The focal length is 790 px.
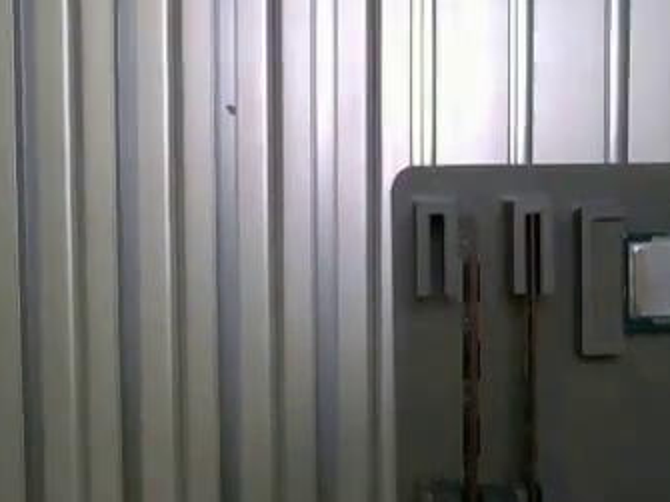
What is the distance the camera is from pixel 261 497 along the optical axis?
326mm

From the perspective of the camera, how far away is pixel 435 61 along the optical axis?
0.32m

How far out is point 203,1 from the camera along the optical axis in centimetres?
32.1

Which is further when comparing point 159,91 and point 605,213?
point 159,91

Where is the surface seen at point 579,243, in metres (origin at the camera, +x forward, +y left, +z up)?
(0.300, -0.095, 0.003)

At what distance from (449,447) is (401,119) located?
5.22 inches

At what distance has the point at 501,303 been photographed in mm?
307

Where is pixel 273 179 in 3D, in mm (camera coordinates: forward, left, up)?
(322, 24, 29)

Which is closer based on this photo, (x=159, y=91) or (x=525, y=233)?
(x=525, y=233)

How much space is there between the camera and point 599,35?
309 millimetres

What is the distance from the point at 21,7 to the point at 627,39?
243 mm

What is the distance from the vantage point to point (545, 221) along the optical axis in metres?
0.28

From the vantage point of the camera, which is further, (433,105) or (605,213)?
(433,105)

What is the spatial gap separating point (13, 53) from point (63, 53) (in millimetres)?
20

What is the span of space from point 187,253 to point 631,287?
17.6 cm

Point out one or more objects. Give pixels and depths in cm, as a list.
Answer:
- processor chip (669, 279): 29.2 cm

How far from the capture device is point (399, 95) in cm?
31.6

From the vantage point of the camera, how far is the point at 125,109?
325 mm
